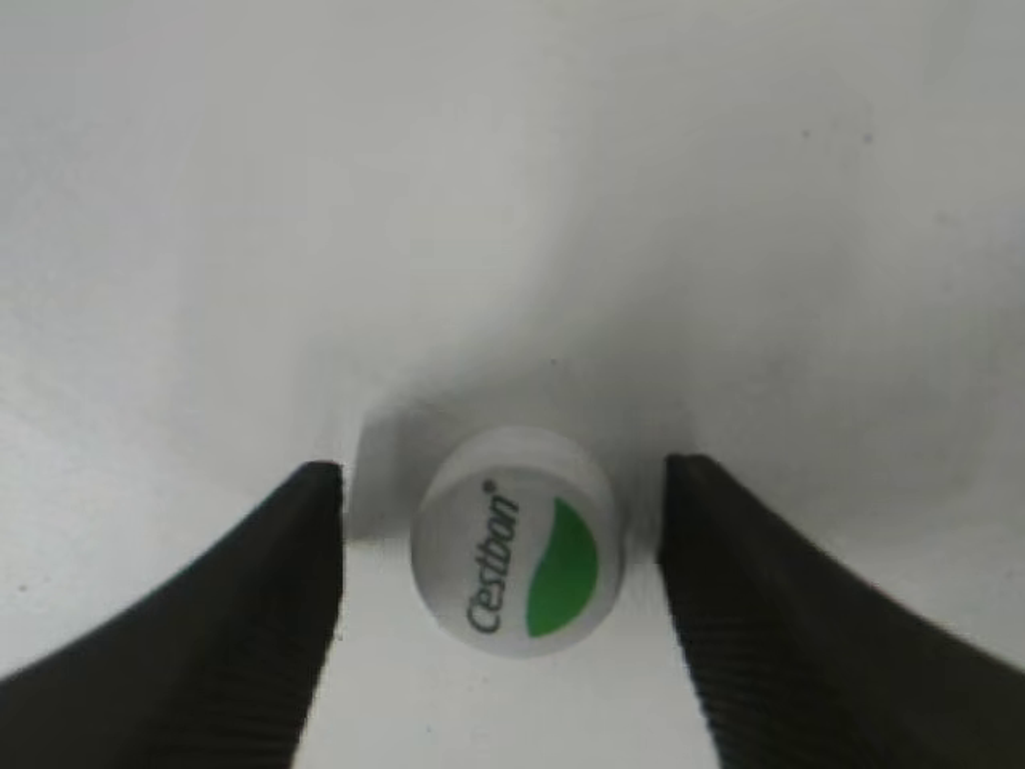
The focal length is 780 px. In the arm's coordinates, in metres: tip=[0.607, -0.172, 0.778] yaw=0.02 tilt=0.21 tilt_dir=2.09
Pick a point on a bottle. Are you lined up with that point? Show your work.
Bottle: pixel (518, 527)
Going straight down, the gripper lands at: (508, 520)
Error right in the image ≈ 0.002 m
Error up in the image ≈ 0.004 m
Image right, in the arm's axes = (cos(yaw), sin(yaw)) = (cos(0.02), sin(0.02)) = (1.000, 0.020)
Image up, in the arm's axes = (-sin(yaw), cos(yaw)) = (-0.020, 1.000)
Move = error right × image right + error up × image up = 0.002 × (1.000, 0.020) + 0.004 × (-0.020, 1.000) = (0.002, 0.004) m
New position = tip + move = (0.607, -0.172) + (0.002, 0.004) = (0.609, -0.168) m
Length of the move = √(0.002² + 0.004²) = 0.004 m
Lined up (within 0.02 m)? 0.004 < 0.02, so yes
